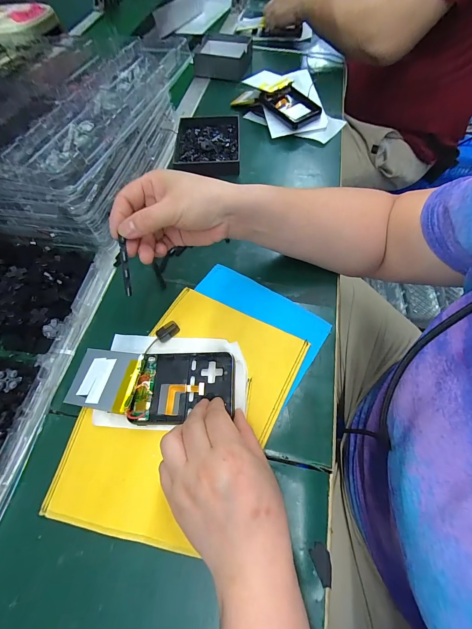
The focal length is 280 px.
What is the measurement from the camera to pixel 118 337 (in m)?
0.327

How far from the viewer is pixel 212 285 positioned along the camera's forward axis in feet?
1.183

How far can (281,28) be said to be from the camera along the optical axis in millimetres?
713

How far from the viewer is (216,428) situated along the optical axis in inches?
8.71

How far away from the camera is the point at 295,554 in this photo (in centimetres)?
23.0

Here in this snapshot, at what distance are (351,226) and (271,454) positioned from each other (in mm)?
254

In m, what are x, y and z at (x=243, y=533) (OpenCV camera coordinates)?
(0.005, 0.148, 0.187)

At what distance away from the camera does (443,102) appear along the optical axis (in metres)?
0.652

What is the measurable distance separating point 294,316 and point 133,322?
0.690ft

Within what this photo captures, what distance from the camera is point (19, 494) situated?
0.265 meters

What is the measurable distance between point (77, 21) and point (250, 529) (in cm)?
158.4

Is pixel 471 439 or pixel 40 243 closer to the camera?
pixel 471 439

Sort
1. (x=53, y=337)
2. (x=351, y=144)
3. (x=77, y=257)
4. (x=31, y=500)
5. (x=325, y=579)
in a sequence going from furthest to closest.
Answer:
1. (x=351, y=144)
2. (x=77, y=257)
3. (x=53, y=337)
4. (x=31, y=500)
5. (x=325, y=579)

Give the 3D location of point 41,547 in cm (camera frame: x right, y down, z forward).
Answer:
(-17.1, 20.4, 24.3)

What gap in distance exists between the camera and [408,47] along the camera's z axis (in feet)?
1.807

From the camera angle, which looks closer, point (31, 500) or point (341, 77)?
point (31, 500)

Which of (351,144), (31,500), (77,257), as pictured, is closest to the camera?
(31,500)

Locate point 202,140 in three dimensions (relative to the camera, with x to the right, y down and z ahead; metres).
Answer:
(-0.061, -0.316, 0.503)

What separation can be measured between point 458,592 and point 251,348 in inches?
9.02

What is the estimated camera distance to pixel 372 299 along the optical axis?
0.478 m

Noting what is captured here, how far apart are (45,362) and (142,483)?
0.177 metres

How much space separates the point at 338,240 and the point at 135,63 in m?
0.452

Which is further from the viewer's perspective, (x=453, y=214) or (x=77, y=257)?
(x=77, y=257)
